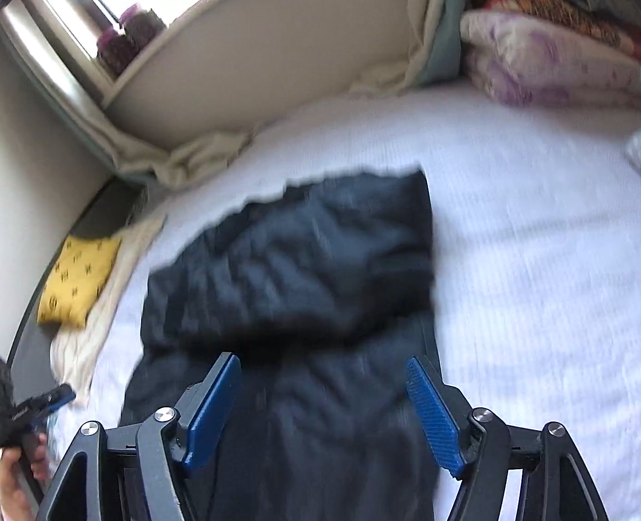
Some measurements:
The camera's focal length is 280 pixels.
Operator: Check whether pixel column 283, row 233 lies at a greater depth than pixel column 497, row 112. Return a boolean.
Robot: false
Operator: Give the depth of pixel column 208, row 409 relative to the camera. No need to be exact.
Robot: about 76 millimeters
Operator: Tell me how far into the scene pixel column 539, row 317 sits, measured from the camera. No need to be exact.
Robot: about 206 millimeters
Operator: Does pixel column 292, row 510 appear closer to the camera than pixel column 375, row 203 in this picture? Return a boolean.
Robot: true
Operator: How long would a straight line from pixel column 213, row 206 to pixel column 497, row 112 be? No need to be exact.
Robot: about 694 millimeters
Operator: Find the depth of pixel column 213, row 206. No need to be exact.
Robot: about 695 millimeters
